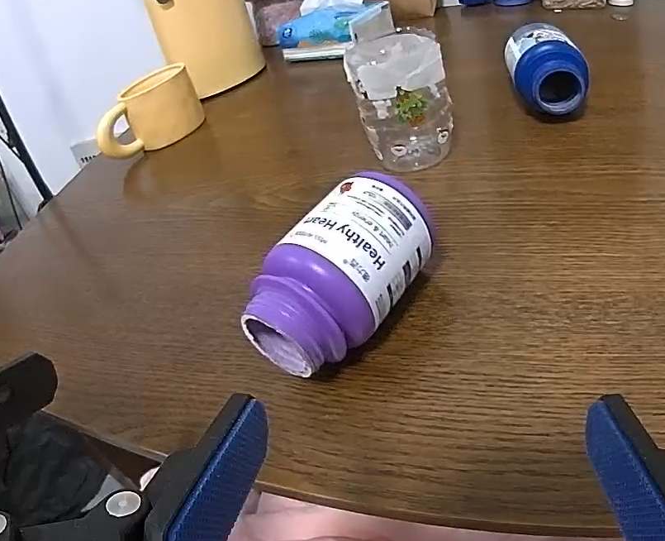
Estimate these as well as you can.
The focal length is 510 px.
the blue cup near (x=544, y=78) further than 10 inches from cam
Yes.

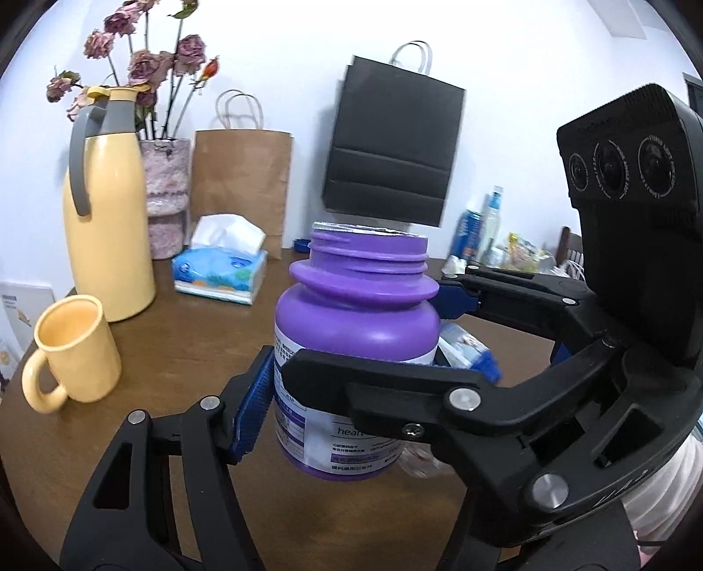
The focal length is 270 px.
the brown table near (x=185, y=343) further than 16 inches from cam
No.

